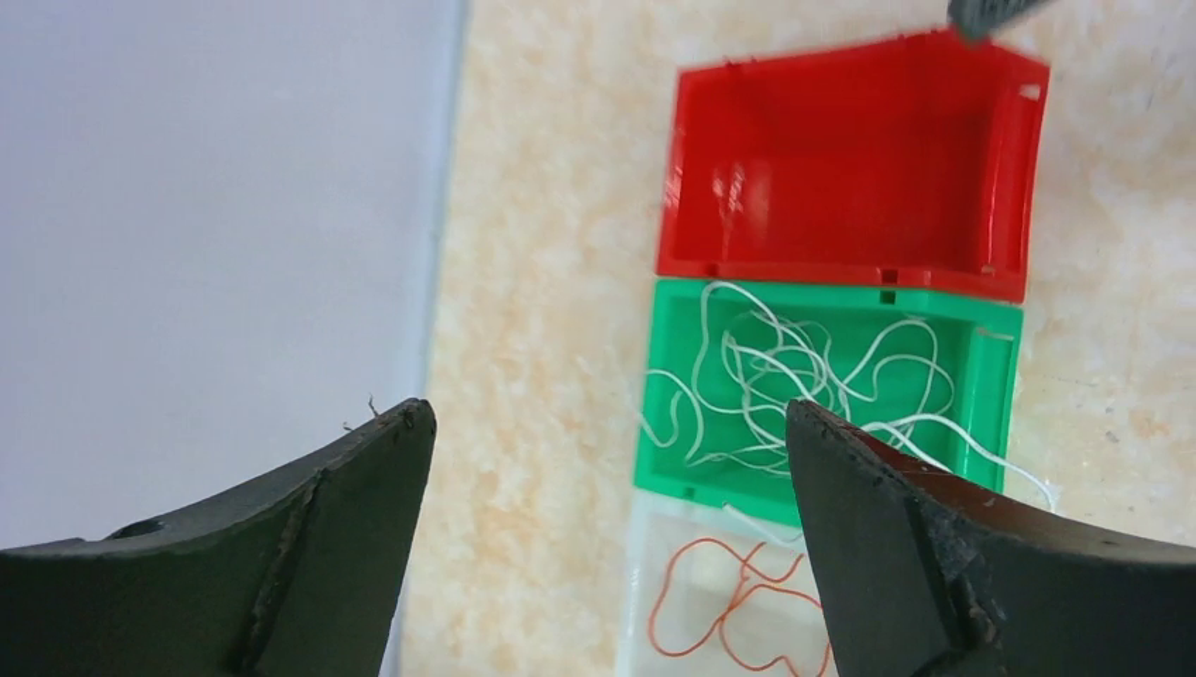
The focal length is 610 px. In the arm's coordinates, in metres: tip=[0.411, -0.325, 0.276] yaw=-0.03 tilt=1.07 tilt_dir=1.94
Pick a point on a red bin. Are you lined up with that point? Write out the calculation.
Red bin: at (845, 155)
Spot straight below the gripper: (855, 397)
Offset right in the picture ≈ -0.002 m
Offset up in the picture ≈ 0.147 m
Picture right, in the arm's axes = (cos(yaw), sin(yaw)) = (cos(-0.03), sin(-0.03)) = (1.000, -0.030)
Picture up, in the arm's axes = (-sin(yaw), cos(yaw)) = (0.030, 1.000)
Move = offset right × picture right + offset up × picture up = -0.002 × (1.000, -0.030) + 0.147 × (0.030, 1.000) = (0.002, 0.147) m
Goal = tip + move = (0.411, -0.325) + (0.002, 0.147) = (0.413, -0.178) m
Distance to move = √(0.002² + 0.147²) = 0.147 m
Lined up (within 0.02 m)? 0.147 ≥ 0.02, so no
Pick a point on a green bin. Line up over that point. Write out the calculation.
Green bin: at (993, 409)
Spot straight below the gripper: (855, 397)
Offset right in the picture ≈ 0.071 m
Offset up in the picture ≈ -0.004 m
Picture right, in the arm's axes = (cos(yaw), sin(yaw)) = (cos(-0.03), sin(-0.03)) = (1.000, -0.030)
Picture up, in the arm's axes = (-sin(yaw), cos(yaw)) = (0.030, 1.000)
Move = offset right × picture right + offset up × picture up = 0.071 × (1.000, -0.030) + (-0.004) × (0.030, 1.000) = (0.071, -0.006) m
Goal = tip + move = (0.411, -0.325) + (0.071, -0.006) = (0.482, -0.331) m
Distance to move = √(0.071² + (-0.006)²) = 0.071 m
Already lined up (within 0.02 m)? 0.071 ≥ 0.02, so no
